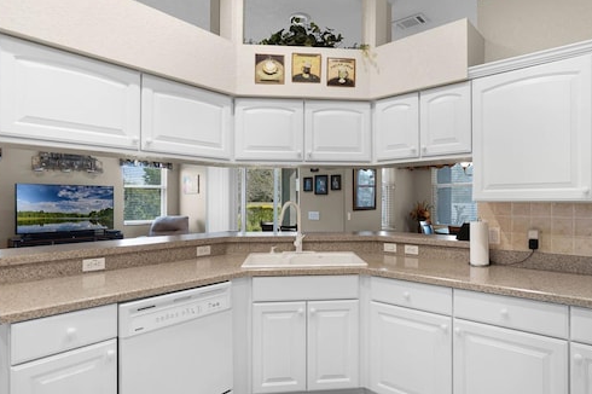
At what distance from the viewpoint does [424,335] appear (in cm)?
205

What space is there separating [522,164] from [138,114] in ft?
7.29

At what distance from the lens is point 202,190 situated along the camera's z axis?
24.1 feet

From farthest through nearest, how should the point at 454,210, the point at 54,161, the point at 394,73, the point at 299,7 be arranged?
the point at 454,210 > the point at 54,161 > the point at 299,7 > the point at 394,73

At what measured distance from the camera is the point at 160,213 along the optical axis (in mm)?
7856

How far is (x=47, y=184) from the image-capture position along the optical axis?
6561 millimetres

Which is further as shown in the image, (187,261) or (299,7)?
(299,7)

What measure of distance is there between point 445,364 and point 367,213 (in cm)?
445

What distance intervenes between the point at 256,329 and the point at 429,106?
1.78 meters

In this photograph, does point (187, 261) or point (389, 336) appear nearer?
point (389, 336)

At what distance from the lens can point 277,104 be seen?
273 centimetres

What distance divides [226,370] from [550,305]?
172 cm

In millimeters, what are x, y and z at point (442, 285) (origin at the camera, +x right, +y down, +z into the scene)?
(790, 475, 1964)

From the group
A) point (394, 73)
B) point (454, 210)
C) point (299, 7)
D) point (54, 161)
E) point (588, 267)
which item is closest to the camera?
point (588, 267)

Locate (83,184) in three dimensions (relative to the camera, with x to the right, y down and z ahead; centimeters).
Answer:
(-366, -23, 691)

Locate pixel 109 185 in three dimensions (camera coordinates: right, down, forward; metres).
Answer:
(-3.34, -0.22, 7.14)

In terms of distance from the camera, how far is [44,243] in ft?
20.3

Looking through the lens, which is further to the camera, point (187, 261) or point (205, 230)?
point (205, 230)

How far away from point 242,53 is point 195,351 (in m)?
1.94

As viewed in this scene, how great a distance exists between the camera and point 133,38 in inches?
86.4

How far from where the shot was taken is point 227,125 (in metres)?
2.70

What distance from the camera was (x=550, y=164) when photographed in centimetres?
191

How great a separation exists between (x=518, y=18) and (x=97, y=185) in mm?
6884
